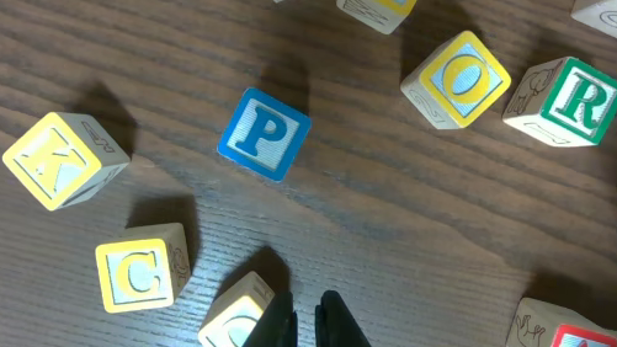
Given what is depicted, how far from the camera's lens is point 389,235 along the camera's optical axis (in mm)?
201

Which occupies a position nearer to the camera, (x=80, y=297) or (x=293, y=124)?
(x=293, y=124)

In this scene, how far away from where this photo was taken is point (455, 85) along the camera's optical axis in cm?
16.5

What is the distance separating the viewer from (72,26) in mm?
186

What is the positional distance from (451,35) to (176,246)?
16.4 centimetres

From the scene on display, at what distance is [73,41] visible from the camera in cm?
18.6

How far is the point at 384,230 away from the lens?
200mm

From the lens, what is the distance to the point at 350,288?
20.2 centimetres

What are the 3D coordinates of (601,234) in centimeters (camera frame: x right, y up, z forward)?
(15.0, -3.1, 20.5)

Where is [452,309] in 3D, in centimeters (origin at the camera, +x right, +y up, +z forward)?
(7.4, -7.0, 20.6)

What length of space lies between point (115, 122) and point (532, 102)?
7.58 inches

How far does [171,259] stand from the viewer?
6.73 inches

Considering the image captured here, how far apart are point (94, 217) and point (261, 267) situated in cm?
8.6

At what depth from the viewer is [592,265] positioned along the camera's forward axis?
0.207 m

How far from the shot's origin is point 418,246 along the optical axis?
0.662ft

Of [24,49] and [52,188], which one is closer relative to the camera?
[52,188]

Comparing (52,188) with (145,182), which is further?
(145,182)

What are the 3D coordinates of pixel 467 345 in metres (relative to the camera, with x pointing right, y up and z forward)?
(0.082, -0.089, 0.208)

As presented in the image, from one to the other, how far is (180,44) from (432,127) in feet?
0.420

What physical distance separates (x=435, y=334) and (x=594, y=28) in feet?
0.562

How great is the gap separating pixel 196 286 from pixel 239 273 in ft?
0.074
